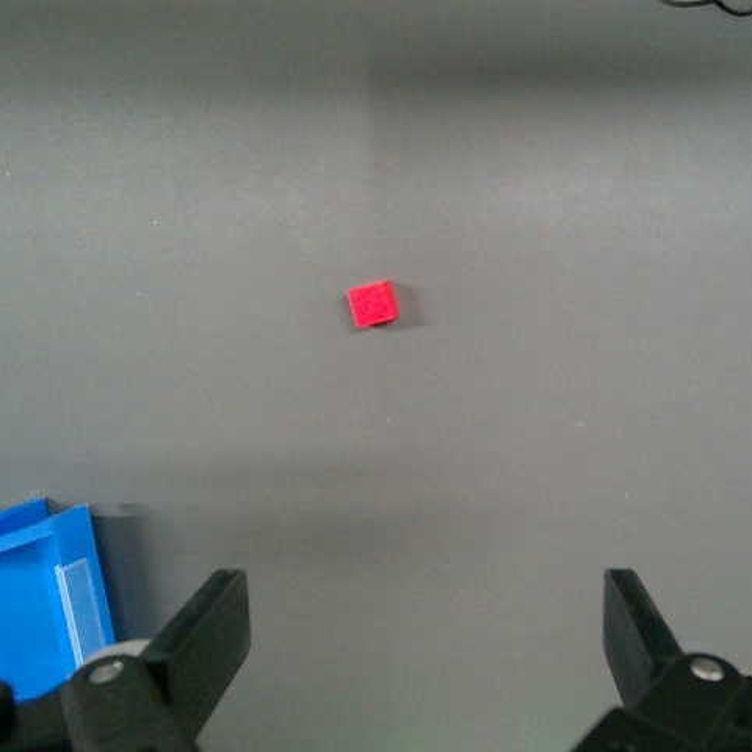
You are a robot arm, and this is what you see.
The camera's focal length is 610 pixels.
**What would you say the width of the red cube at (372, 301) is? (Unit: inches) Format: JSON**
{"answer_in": 1.6}

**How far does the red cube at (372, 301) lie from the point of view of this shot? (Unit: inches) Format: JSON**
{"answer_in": 21.8}

